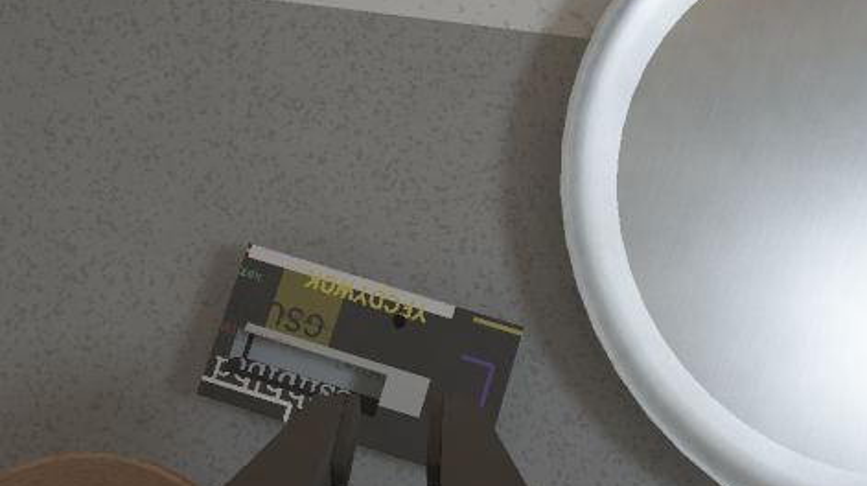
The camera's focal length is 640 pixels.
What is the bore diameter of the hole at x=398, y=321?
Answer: About 4 mm.
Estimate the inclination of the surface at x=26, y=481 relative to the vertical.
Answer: About 21°.
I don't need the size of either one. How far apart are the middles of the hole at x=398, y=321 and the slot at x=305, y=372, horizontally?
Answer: About 31 mm.
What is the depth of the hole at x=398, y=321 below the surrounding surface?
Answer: About 4 mm.
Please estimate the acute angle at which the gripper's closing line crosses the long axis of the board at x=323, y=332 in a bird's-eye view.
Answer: About 17°.
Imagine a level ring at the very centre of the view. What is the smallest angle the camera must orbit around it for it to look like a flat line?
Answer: About 82°.
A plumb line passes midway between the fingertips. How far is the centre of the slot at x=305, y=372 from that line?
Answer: About 34 mm.
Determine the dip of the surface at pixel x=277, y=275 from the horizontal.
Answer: About 0°.
